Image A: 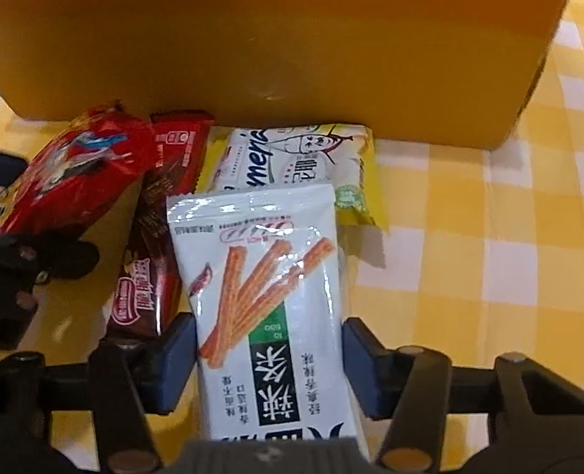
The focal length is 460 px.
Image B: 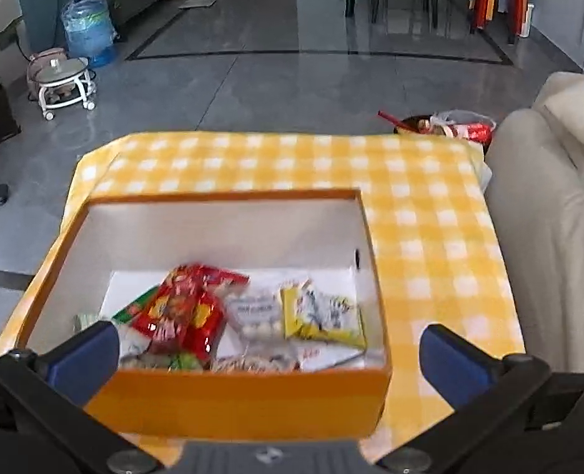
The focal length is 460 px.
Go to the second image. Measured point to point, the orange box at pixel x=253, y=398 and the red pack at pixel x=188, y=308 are 0.141 m apart.
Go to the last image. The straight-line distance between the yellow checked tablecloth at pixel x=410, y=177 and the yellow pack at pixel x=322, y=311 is 0.310 m.
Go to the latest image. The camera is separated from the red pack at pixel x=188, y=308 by 0.438 m.
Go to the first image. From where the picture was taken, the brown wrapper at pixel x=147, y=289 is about 0.190 m away.
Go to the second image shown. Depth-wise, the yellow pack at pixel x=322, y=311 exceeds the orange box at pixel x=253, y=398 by 0.123 m.
